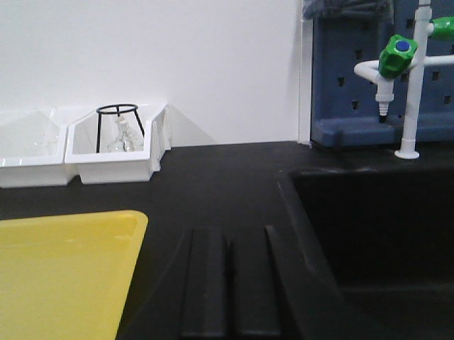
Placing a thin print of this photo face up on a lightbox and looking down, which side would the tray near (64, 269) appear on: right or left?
left
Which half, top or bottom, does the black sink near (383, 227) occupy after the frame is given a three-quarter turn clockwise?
top
